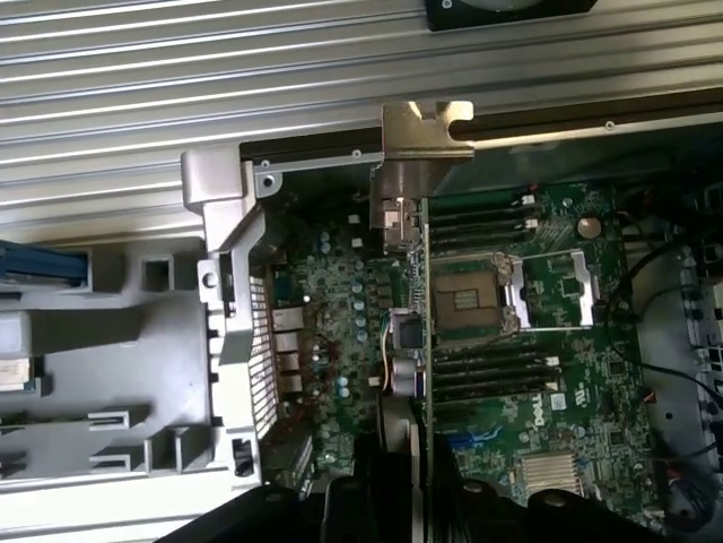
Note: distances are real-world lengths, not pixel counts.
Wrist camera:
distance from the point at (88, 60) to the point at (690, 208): 57.0 cm
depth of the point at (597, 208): 38.5 cm
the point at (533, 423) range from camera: 37.5 cm
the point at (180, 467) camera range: 35.9 cm
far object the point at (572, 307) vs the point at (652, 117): the point at (572, 307)
